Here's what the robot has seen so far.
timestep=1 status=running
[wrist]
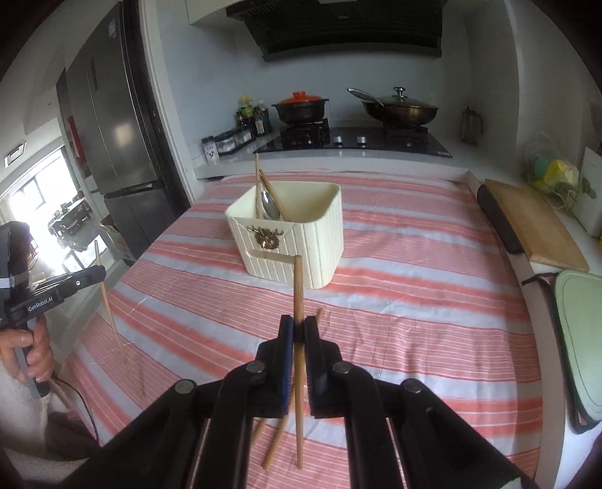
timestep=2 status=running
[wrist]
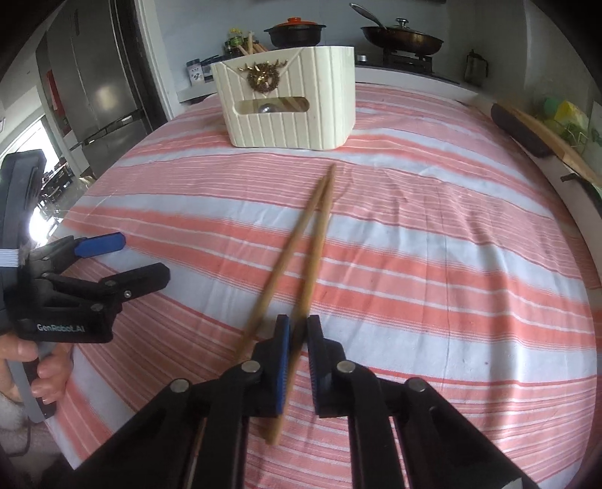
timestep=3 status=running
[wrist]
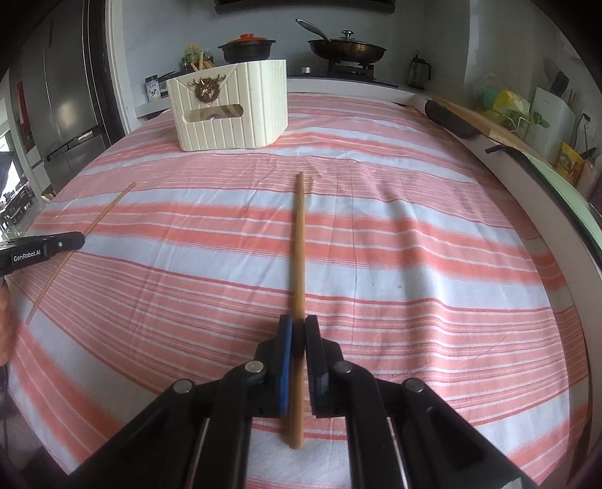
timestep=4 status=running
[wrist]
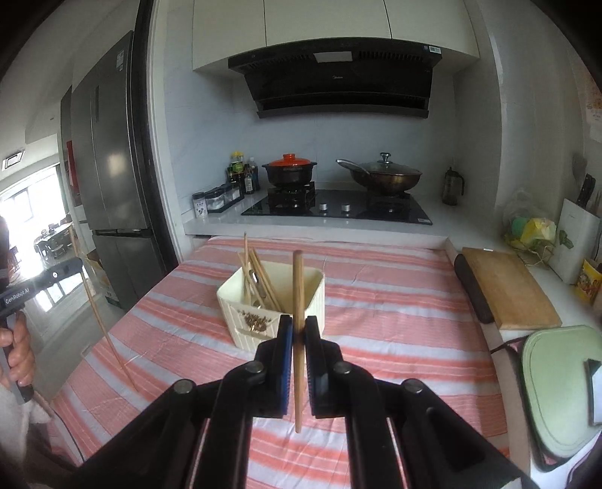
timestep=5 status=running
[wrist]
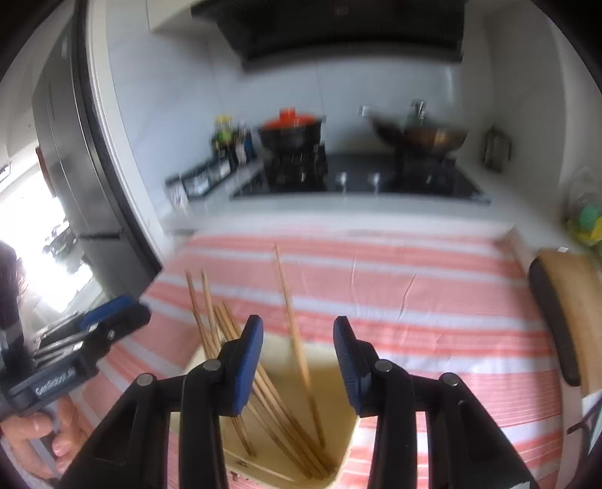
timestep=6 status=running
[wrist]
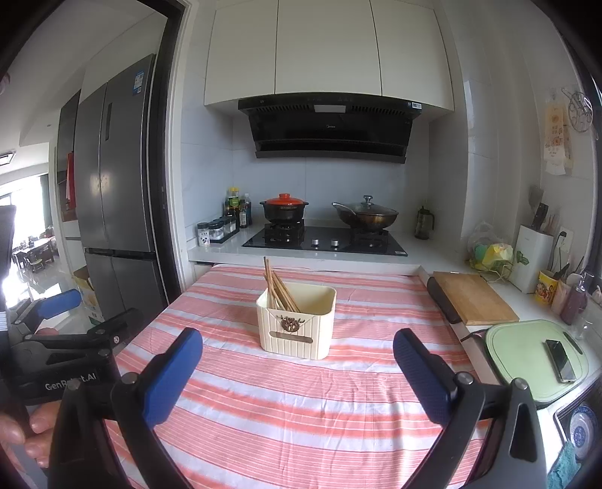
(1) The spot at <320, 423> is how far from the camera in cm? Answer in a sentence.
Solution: The range from the camera to the spot at <320, 423> is 32.7 cm.
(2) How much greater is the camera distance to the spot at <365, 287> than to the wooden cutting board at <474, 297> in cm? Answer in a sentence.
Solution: Taking the wooden cutting board at <474, 297> as the reference, the spot at <365, 287> is farther away by 24.5 cm.
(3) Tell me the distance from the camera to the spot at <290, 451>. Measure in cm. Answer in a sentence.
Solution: The depth of the spot at <290, 451> is 27.2 cm.
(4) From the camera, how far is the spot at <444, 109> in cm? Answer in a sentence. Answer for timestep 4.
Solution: The spot at <444, 109> appears at a camera distance of 83.7 cm.
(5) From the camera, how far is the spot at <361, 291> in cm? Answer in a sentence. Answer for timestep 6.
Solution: Along the camera's viewing axis, the spot at <361, 291> is 76.6 cm out.
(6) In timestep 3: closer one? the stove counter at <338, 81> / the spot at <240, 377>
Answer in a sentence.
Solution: Of the stove counter at <338, 81> and the spot at <240, 377>, the lower depth value goes to the spot at <240, 377>.
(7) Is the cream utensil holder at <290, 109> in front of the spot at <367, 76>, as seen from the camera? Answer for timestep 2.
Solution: yep
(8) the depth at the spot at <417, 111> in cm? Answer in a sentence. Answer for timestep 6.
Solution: The spot at <417, 111> appears at a camera distance of 80.5 cm.
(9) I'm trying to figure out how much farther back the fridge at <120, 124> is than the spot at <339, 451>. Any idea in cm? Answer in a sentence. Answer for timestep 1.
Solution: The fridge at <120, 124> is farther from the camera than the spot at <339, 451> by 53.0 cm.
